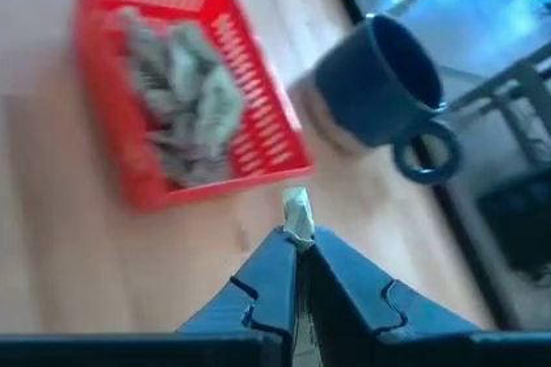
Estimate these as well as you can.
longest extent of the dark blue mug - 155 millimetres
